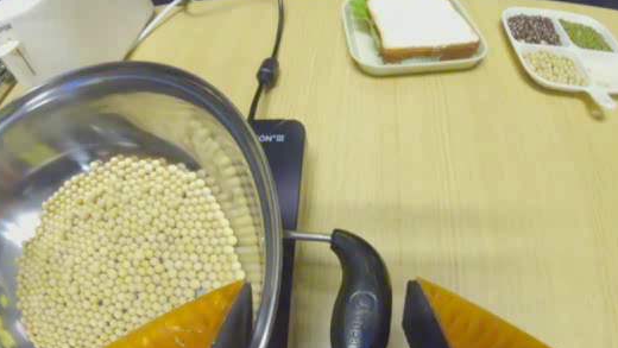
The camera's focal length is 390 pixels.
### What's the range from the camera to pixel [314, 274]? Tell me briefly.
Depth: 26.9 centimeters.

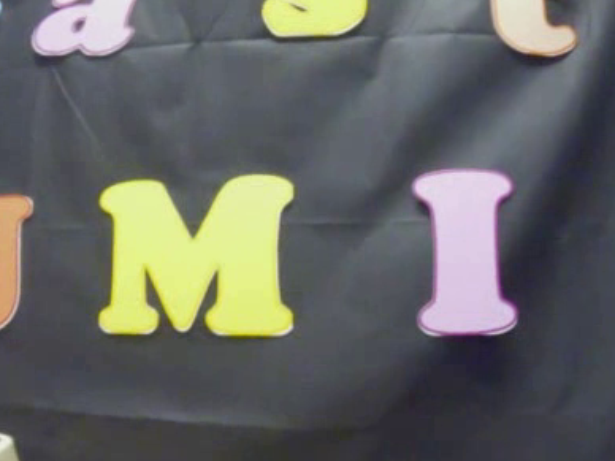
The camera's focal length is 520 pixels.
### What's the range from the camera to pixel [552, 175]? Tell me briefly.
Depth: 77.5 centimeters.

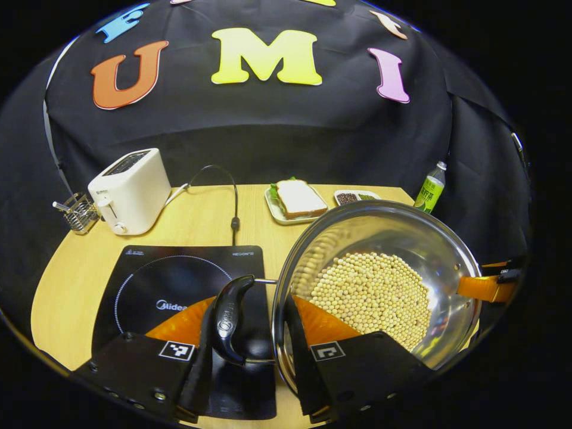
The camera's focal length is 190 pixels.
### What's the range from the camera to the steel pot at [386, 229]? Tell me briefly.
Depth: 21.0 centimeters.

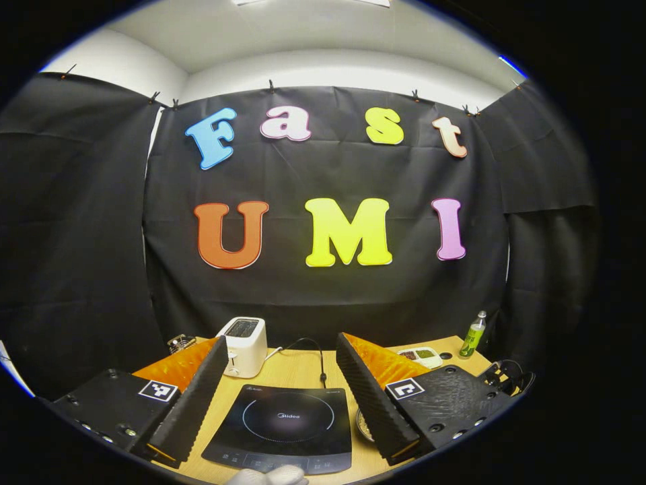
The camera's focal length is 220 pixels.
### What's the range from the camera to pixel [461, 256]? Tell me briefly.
Depth: 79.8 centimeters.

